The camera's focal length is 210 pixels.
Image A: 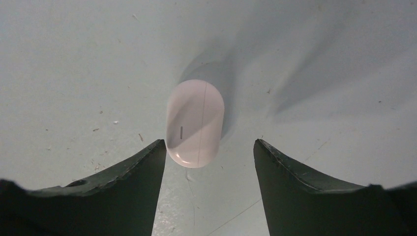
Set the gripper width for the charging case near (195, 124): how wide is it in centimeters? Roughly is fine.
~4 centimeters

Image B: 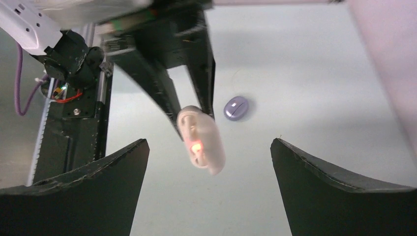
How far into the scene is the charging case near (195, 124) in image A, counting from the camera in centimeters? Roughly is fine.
~14 centimeters

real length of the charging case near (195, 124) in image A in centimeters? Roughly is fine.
~6 centimeters

